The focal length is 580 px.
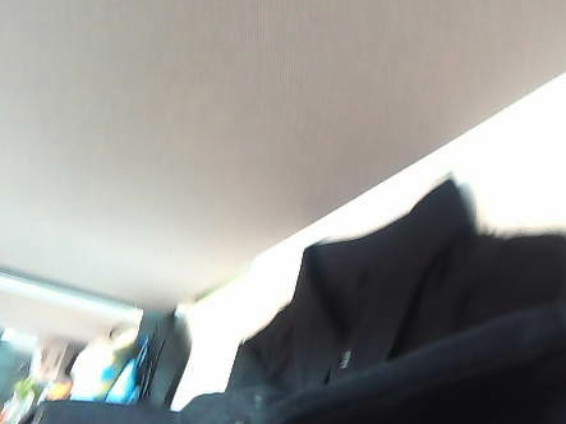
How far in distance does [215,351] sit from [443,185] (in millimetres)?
459

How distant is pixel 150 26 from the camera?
239 millimetres

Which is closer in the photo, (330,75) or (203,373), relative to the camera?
(330,75)

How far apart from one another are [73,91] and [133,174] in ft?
0.363

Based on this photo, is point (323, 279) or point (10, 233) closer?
point (323, 279)

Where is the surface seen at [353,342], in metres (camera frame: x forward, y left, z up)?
(0.337, -0.041, -0.077)

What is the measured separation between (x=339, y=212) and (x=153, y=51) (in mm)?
204

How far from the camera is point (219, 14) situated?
22.3 centimetres

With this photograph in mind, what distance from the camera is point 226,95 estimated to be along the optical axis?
283mm

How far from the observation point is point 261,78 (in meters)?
0.263

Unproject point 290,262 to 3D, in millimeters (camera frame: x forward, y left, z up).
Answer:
(515, -7, -45)

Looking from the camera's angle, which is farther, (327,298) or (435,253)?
(327,298)

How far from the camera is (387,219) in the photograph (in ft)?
1.163

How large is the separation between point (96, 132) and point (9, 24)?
105 mm

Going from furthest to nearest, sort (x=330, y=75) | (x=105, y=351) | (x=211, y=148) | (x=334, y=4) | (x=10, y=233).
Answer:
(x=105, y=351) > (x=10, y=233) > (x=211, y=148) > (x=330, y=75) > (x=334, y=4)

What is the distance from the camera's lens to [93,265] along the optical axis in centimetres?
74.8

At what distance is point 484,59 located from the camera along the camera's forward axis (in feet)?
0.724

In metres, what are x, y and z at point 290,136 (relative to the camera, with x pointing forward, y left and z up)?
(0.314, -0.004, 0.041)

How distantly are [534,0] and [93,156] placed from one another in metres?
0.297

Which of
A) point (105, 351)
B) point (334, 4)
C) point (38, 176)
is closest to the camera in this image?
point (334, 4)

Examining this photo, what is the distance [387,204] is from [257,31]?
6.46 inches

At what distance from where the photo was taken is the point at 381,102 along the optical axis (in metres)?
0.264

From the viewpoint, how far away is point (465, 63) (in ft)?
0.739
